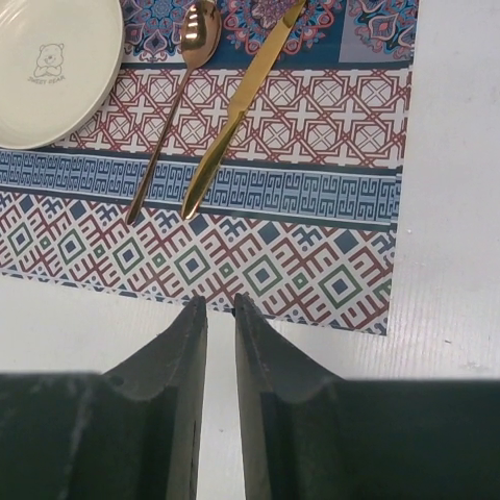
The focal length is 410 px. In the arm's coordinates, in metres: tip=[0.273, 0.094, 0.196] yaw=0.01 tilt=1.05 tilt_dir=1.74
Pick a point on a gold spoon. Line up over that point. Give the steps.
Gold spoon: pixel (200, 28)
Where the gripper would land: (285, 310)
Gap right in the picture ≈ -0.065 m
Gap up in the picture ≈ 0.246 m
Picture right, in the arm's axes = (cos(yaw), sin(yaw)) = (cos(0.01), sin(0.01)) = (1.000, 0.010)
Picture up, in the arm's axes = (-sin(yaw), cos(yaw)) = (-0.010, 1.000)
Move = gap right * picture right + gap up * picture up = -0.065 * (1.000, 0.010) + 0.246 * (-0.010, 1.000) = (-0.067, 0.245) m
Target = tip + move = (0.273, 0.094) + (-0.067, 0.245) = (0.206, 0.339) m
Length of the move = sqrt((-0.067)^2 + 0.245^2) = 0.254 m
Already lined up (within 0.02 m)? 0.254 >= 0.02, so no
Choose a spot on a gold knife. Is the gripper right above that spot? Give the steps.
Gold knife: pixel (263, 61)
Where the gripper would land: (285, 310)
Gap right in the picture ≈ -0.014 m
Gap up in the picture ≈ 0.216 m
Picture right, in the arm's axes = (cos(yaw), sin(yaw)) = (cos(0.01), sin(0.01)) = (1.000, 0.010)
Picture up, in the arm's axes = (-sin(yaw), cos(yaw)) = (-0.010, 1.000)
Move = gap right * picture right + gap up * picture up = -0.014 * (1.000, 0.010) + 0.216 * (-0.010, 1.000) = (-0.016, 0.216) m
Target = tip + move = (0.273, 0.094) + (-0.016, 0.216) = (0.257, 0.310) m
Length of the move = sqrt((-0.016)^2 + 0.216^2) = 0.217 m
Lined up (within 0.02 m)? 0.217 >= 0.02, so no
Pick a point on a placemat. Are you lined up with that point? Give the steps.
Placemat: pixel (293, 226)
Where the gripper would land: (285, 310)
Gap right in the picture ≈ 0.008 m
Gap up in the picture ≈ 0.069 m
Picture right, in the arm's axes = (cos(yaw), sin(yaw)) = (cos(0.01), sin(0.01)) = (1.000, 0.010)
Picture up, in the arm's axes = (-sin(yaw), cos(yaw)) = (-0.010, 1.000)
Move = gap right * picture right + gap up * picture up = 0.008 * (1.000, 0.010) + 0.069 * (-0.010, 1.000) = (0.007, 0.069) m
Target = tip + move = (0.273, 0.094) + (0.007, 0.069) = (0.280, 0.163) m
Length of the move = sqrt(0.007^2 + 0.069^2) = 0.069 m
Lined up (within 0.02 m)? 0.069 >= 0.02, so no
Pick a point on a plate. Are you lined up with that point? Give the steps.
Plate: pixel (36, 61)
Where the gripper would land: (285, 310)
Gap right in the picture ≈ -0.250 m
Gap up in the picture ≈ 0.259 m
Picture right, in the arm's axes = (cos(yaw), sin(yaw)) = (cos(0.01), sin(0.01)) = (1.000, 0.010)
Picture up, in the arm's axes = (-sin(yaw), cos(yaw)) = (-0.010, 1.000)
Move = gap right * picture right + gap up * picture up = -0.250 * (1.000, 0.010) + 0.259 * (-0.010, 1.000) = (-0.253, 0.257) m
Target = tip + move = (0.273, 0.094) + (-0.253, 0.257) = (0.020, 0.351) m
Length of the move = sqrt((-0.253)^2 + 0.257^2) = 0.361 m
Lined up (within 0.02 m)? 0.361 >= 0.02, so no
